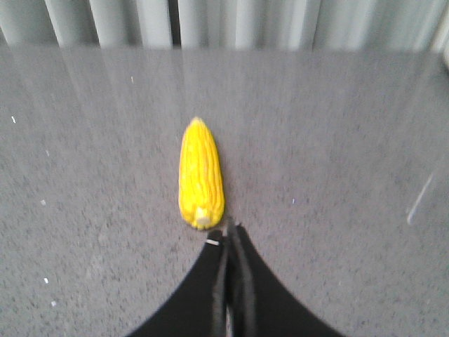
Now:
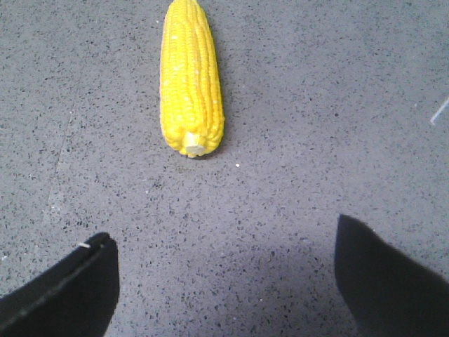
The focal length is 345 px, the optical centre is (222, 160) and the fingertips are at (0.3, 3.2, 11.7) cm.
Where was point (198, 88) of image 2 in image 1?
[206, 180]
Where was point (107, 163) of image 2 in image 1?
[137, 234]
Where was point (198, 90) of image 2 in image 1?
[206, 181]
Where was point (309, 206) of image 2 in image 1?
[289, 265]
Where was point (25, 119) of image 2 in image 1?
[77, 203]
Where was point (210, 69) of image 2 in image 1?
[215, 168]
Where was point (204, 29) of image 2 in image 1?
[211, 143]
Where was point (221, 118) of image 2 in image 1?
[222, 199]
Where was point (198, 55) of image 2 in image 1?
[206, 159]
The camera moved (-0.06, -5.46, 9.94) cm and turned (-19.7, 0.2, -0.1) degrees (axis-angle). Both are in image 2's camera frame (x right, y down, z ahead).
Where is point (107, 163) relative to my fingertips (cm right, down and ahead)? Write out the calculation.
Match in image 1: (137, 234)
Lens distortion: small
Corrected for the turn = (137, 234) rotated by (19.7, -0.2, 0.1) degrees = (137, 114)
Disparity in y = 114 − 163 = -49 px
Pixels from centre = 114 − 160 = -46 px
Depth = (focal length × move down − pixels from centre × move ahead) ÷ disparity = (345 × (-5.46) − (-46) × 9.94) ÷ (-49) = (-1883.7 − (-457.24)) ÷ (-49) = -1426.46 ÷ (-49) = 29.1 cm
Right of the camera = (x − centre x) × depth ÷ focal length = (107 − 222) × 29.1 ÷ 345 = -9.7 cm
Down from the camera = (y − centre y) × depth ÷ focal length = (163 − 160) × 29.1 ÷ 345 = 0.3 cm
Offset = (right, down, depth) − fingertips = (-9.7, 0.3, 29.1) − (0.3, 3.2, 11.7) = (-10.0, -2.9, 17.4) cm
Between the fingers? no
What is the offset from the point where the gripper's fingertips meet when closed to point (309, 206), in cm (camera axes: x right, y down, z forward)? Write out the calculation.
Match in image 1: (289, 265)
Lens distortion: small
Corrected for the turn = (289, 265) rotated by (19.7, -0.2, 0.1) degrees = (285, 143)
Disparity in y = 143 − 206 = -63 px
Pixels from centre = 143 − 160 = -17 px
Depth = (focal length × move down − pixels from centre × move ahead) ÷ disparity = (345 × (-5.46) − (-17) × 9.94) ÷ (-63) = (-1883.7 − (-168.98)) ÷ (-63) = -1714.72 ÷ (-63) = 27.2 cm
Right of the camera = (x − centre x) × depth ÷ focal length = (309 − 222) × 27.2 ÷ 345 = 6.9 cm
Down from the camera = (y − centre y) × depth ÷ focal length = (206 − 160) × 27.2 ÷ 345 = 3.6 cm
Offset = (right, down, depth) − fingertips = (6.9, 3.6, 27.2) − (0.3, 3.2, 11.7) = (6.6, 0.4, 15.5) cm
Between the fingers? no
